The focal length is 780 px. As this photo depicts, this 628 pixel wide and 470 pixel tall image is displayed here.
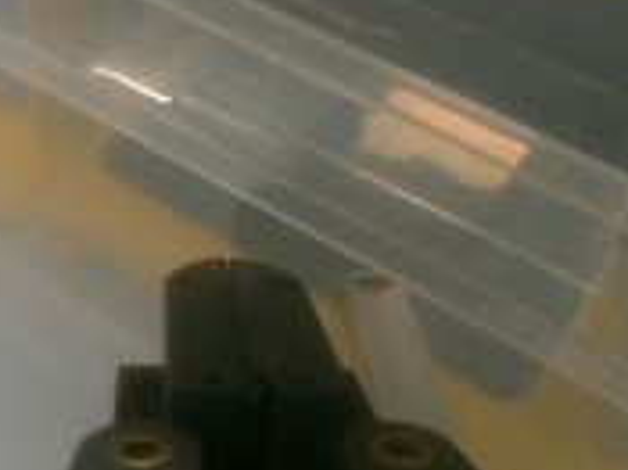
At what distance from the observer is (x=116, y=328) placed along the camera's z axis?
0.557ft

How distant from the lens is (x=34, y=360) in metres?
0.16

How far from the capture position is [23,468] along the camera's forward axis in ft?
0.48

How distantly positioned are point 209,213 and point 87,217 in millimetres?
41

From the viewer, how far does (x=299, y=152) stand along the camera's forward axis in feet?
0.27

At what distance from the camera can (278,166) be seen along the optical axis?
0.08 metres

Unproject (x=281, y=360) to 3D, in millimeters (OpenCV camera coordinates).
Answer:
(-3, 13, 80)

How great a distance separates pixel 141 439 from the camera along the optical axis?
0.07 meters

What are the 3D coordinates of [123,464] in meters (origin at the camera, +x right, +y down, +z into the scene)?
(-0.016, 0.020, 0.065)

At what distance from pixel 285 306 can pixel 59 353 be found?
3.50 inches

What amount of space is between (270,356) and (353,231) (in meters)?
0.02

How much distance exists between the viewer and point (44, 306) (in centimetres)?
16.9

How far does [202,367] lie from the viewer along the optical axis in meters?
0.08

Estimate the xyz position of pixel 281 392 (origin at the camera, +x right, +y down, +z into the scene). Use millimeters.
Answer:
(-3, 15, 76)

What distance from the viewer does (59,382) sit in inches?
6.25
